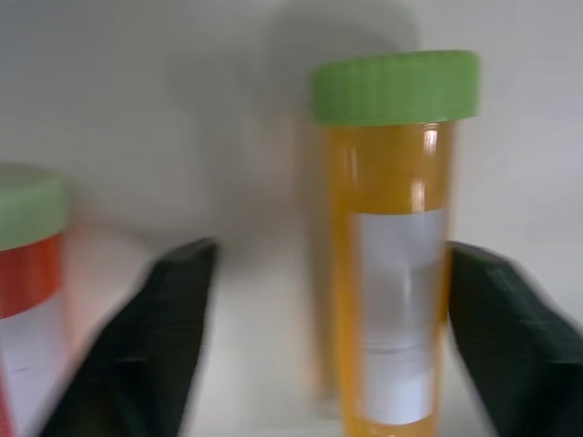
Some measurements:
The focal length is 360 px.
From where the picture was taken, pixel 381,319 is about 8.6 centimetres away.
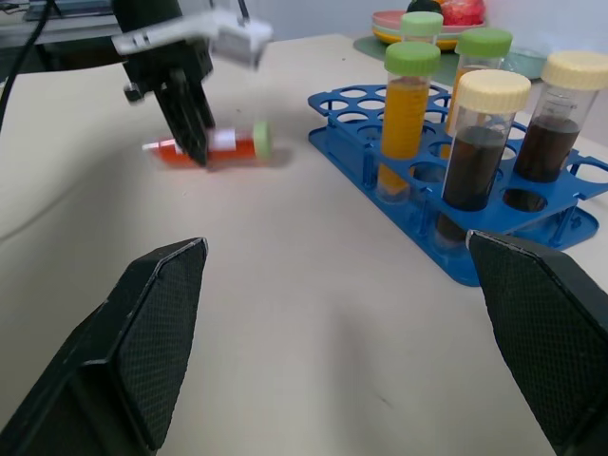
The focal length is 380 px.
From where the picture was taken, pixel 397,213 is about 28.1 centimetres away.
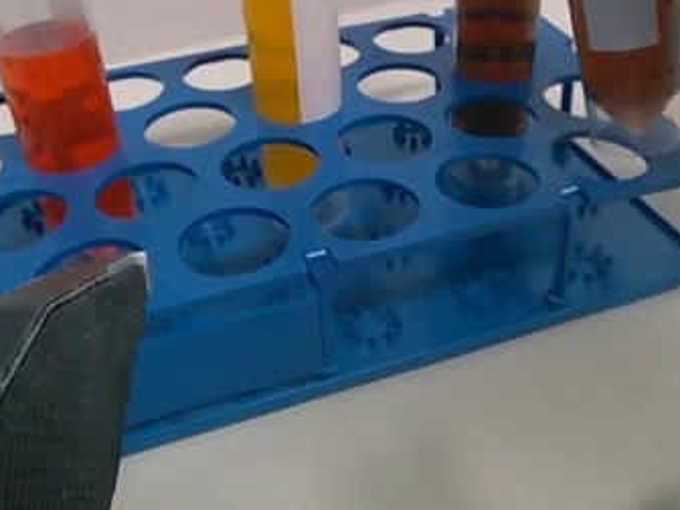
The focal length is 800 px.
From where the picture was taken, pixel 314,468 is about 19.6 centimetres away.
